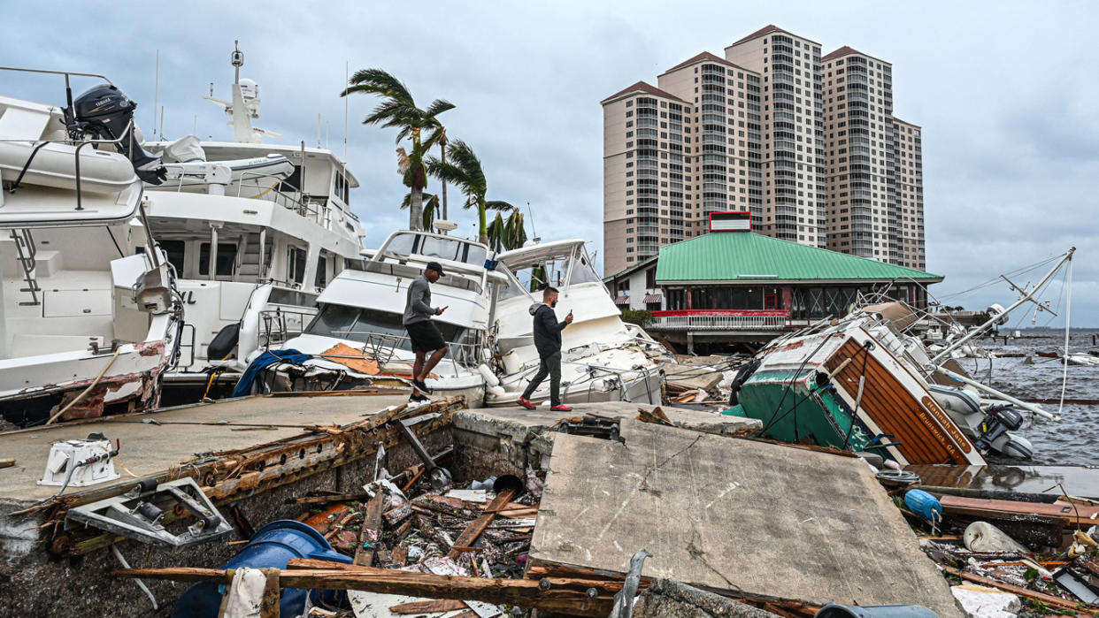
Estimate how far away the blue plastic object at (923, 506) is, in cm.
531.6
